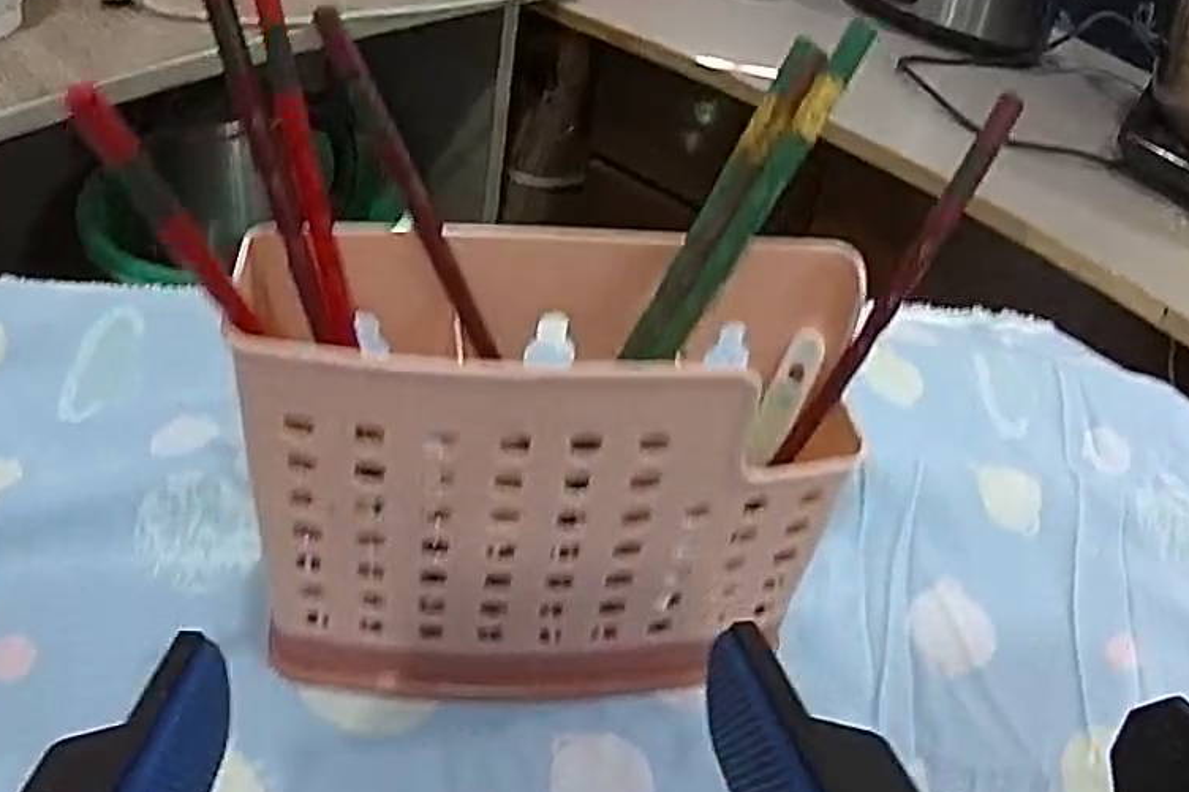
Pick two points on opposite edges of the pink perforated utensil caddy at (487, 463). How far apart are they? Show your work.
Real span ~ 17.6 cm
Endpoints: (246, 456), (850, 475)
Span in the image = sqrt((850 - 246)**2 + (475 - 456)**2) = 604 px
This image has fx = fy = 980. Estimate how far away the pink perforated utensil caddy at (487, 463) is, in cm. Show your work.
Distance = focal length * real span / span in the image = 980 * 17.6 / 604 = 28.6 cm
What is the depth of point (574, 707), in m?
0.324
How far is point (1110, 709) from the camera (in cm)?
31.7
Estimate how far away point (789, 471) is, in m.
0.270
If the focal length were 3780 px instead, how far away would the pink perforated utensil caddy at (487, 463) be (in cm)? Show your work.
Distance = focal length * real span / span in the image = 3780 * 17.6 / 604 = 110.1 cm
